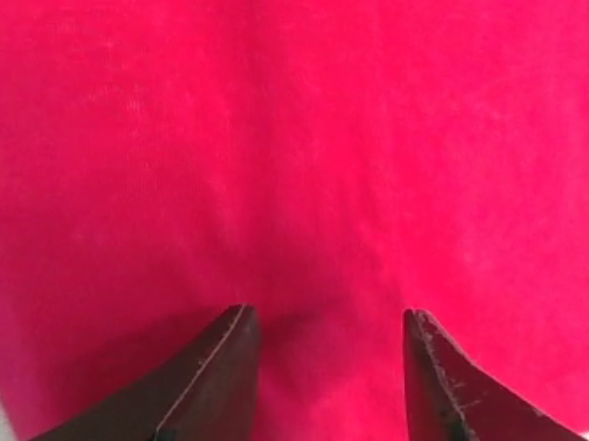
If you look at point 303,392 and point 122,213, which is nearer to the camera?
point 122,213

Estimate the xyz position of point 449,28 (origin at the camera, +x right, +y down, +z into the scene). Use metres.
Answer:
(0.041, -0.051, 0.177)

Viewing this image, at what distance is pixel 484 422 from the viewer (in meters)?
0.083

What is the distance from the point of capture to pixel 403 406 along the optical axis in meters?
0.188

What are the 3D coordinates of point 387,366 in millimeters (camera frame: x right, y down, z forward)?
(25, 39, 183)

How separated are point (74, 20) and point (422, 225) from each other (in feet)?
0.327

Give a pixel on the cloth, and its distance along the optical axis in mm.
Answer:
(268,46), 152 mm

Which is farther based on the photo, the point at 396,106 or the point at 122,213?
the point at 396,106

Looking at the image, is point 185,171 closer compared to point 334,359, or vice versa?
point 185,171

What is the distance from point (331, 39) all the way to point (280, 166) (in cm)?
3.2

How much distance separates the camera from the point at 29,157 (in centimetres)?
13.4

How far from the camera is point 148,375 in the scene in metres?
0.105

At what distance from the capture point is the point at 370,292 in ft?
0.575

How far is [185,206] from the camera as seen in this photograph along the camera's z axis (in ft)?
0.492

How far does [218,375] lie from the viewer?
107 millimetres

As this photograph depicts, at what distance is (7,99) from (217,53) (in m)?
0.042

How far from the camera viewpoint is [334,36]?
0.160 meters
